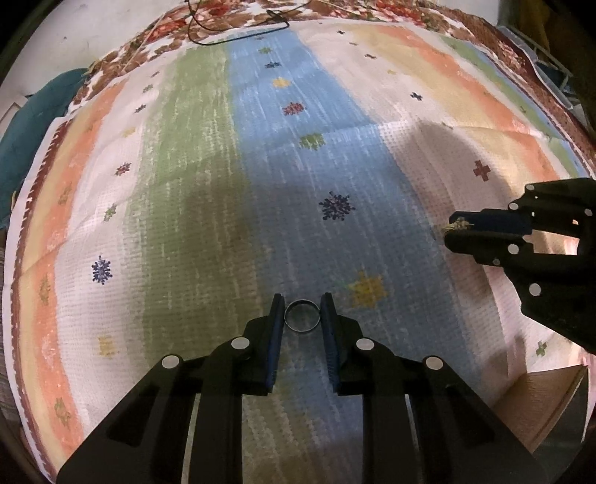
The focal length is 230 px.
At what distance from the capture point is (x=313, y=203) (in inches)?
5.82

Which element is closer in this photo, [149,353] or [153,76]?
[149,353]

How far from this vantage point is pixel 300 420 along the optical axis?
97mm

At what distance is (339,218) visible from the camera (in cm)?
14.3

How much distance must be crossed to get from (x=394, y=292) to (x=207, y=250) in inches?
4.65

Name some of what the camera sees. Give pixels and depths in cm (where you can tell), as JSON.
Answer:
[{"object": "black cable", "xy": [238, 31]}, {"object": "plain silver ring", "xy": [301, 316]}, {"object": "striped embroidered cloth", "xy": [260, 167], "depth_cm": 16.0}]

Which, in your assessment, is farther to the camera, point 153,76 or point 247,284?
point 153,76

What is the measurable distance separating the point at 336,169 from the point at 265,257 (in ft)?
0.262

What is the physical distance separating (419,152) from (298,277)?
14.1 cm

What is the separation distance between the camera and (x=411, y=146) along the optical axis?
0.532 feet

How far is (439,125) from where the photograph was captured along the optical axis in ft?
0.564

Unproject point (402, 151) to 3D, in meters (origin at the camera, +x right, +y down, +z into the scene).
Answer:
(0.081, -0.076, 0.161)

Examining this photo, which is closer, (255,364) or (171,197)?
(255,364)

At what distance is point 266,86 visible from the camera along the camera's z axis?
20.3 centimetres

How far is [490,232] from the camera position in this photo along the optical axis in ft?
0.321

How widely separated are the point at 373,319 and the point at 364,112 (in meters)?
0.175

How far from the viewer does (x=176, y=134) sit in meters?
0.182

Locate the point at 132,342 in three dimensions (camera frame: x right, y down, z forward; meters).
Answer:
(-0.113, 0.065, 0.111)
